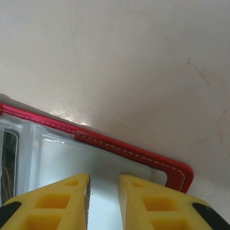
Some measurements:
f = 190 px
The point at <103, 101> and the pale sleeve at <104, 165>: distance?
It's about 3.3cm.
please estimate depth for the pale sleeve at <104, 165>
9.6cm from the camera.
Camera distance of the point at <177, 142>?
8.7cm.
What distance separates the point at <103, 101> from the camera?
8.9cm from the camera.
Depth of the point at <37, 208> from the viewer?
5.9cm from the camera.
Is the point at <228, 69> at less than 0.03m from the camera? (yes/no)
No.
